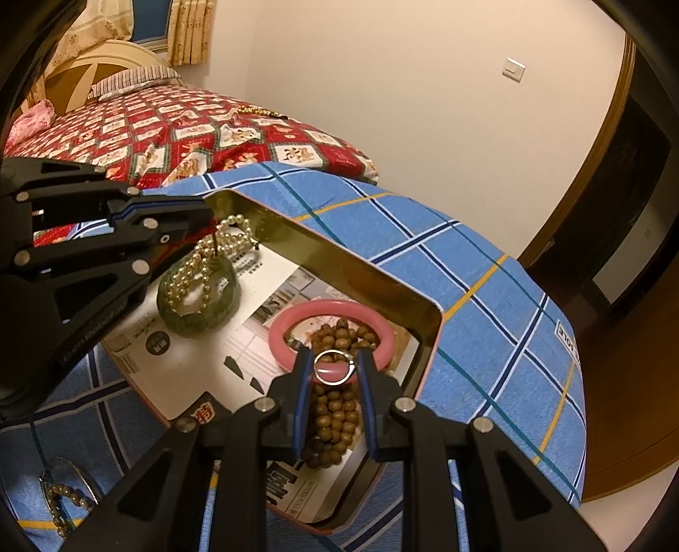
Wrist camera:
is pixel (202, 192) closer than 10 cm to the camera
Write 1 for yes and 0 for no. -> 0
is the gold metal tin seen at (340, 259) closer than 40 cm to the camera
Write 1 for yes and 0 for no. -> 1
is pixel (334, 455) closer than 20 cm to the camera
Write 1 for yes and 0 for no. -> 1
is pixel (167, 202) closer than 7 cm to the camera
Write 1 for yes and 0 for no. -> 0
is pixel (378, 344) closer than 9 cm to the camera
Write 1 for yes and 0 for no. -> 0
